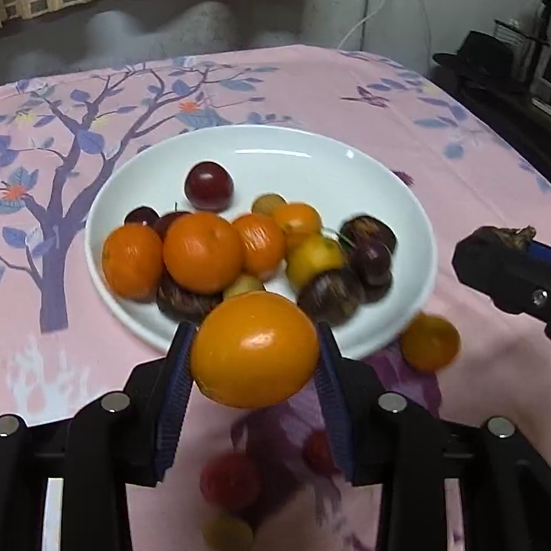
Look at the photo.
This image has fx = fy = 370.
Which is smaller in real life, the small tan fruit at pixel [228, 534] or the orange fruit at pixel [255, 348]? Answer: small tan fruit
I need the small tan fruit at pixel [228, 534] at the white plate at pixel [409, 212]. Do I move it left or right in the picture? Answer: right
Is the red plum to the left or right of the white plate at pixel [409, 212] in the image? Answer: left
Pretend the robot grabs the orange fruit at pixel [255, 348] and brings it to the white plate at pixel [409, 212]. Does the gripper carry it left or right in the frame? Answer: right
